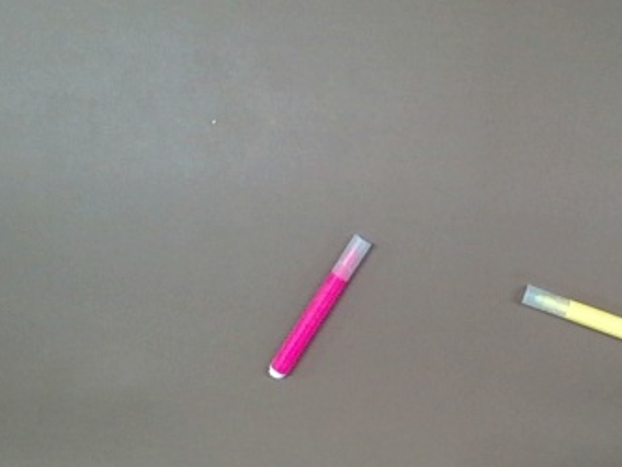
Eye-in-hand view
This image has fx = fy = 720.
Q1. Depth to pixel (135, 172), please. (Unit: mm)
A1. 617 mm

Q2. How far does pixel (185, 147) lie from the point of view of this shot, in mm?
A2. 608 mm

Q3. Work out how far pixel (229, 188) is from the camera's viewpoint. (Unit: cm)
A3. 60.1 cm

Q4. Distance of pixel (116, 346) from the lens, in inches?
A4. 24.6 in

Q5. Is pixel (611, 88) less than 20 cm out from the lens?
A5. no

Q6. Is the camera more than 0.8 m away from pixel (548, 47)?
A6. no

